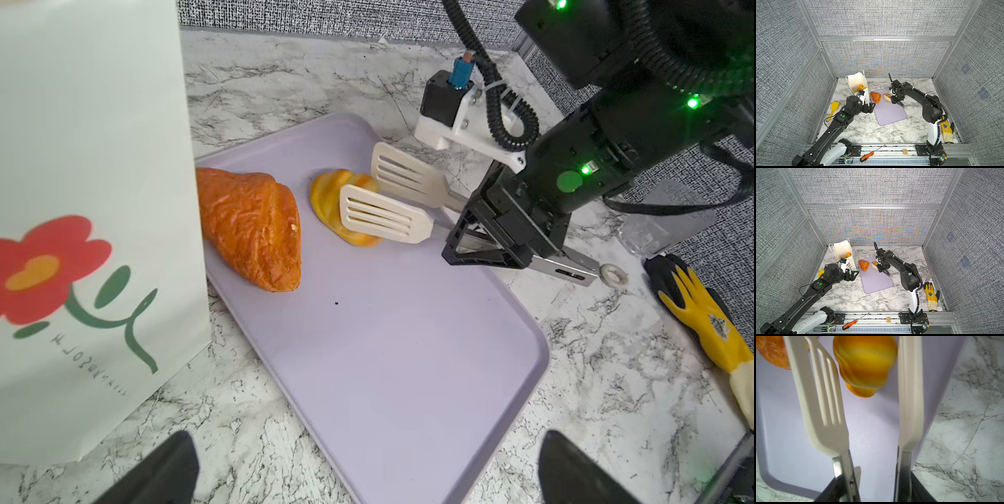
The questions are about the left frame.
Before approaching the red flower seen at [8, 277], how far must I move horizontally and vertically to be lined up? I need it in metres. left 0.093m / up 0.040m
my fingertips and the lilac tray seen at [390, 363]: how far apart? I need it in metres. approx. 0.248m
How far off are the gripper fingertips from the reddish-brown croissant seen at [251, 230]? I need it in metres. approx. 0.239m
